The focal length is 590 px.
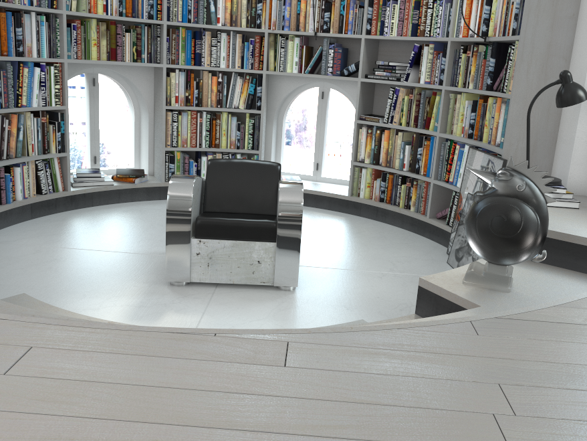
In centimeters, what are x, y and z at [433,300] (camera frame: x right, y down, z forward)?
(60, 34, 255)

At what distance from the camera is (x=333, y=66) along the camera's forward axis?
18.0ft

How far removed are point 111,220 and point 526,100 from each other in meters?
3.35

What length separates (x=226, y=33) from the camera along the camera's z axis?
5812 mm

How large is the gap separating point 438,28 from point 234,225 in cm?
248

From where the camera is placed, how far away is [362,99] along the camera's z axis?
5.47 metres

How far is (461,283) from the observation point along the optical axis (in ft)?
8.41

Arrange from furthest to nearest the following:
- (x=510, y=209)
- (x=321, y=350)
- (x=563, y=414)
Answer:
(x=510, y=209) → (x=321, y=350) → (x=563, y=414)

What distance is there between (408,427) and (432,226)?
3.90 metres

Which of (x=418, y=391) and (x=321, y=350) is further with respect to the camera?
(x=321, y=350)

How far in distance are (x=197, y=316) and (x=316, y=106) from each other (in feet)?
86.6

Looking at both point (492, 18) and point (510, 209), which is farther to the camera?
point (492, 18)

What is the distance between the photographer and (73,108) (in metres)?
22.3

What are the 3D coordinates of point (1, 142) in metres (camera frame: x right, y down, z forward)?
(-2.21, -0.59, 4.51)

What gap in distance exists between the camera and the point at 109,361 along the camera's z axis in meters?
1.41

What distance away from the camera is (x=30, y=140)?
4760 mm

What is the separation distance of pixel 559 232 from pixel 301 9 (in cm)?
353

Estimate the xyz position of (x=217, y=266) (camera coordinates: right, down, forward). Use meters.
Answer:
(-0.47, 0.28, 3.66)

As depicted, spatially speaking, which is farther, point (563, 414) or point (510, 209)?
point (510, 209)

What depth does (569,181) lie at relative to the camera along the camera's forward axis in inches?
147

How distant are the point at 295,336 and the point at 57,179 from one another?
4080 mm

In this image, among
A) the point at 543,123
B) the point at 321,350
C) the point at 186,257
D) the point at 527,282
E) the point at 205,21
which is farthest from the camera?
the point at 205,21

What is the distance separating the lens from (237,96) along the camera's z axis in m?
5.72
